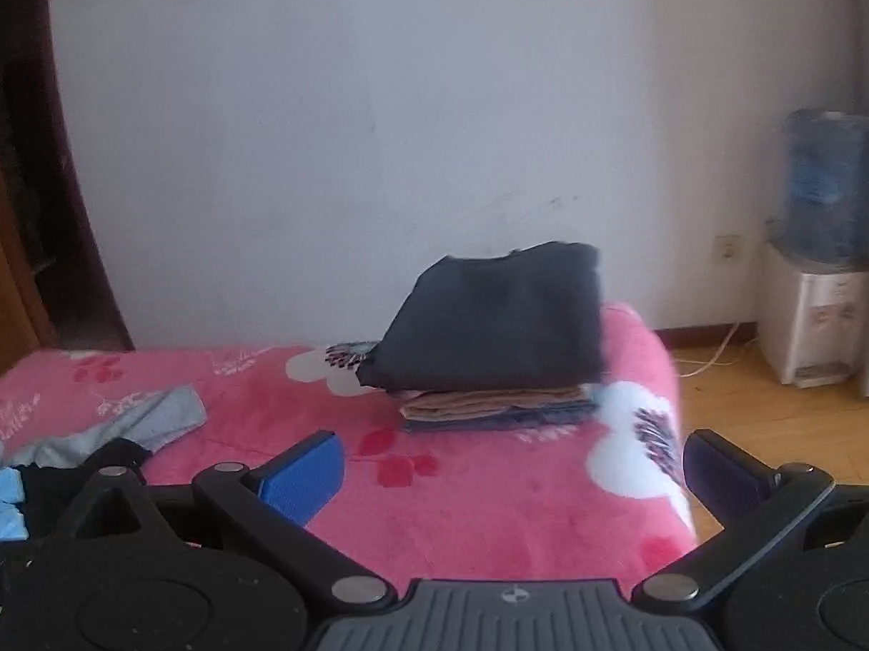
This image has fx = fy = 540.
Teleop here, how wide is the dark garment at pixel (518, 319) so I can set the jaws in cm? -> 23.8 cm.
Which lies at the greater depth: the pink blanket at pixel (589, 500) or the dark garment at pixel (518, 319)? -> The dark garment.
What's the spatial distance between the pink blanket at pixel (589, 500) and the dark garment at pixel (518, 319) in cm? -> 21.3 cm.
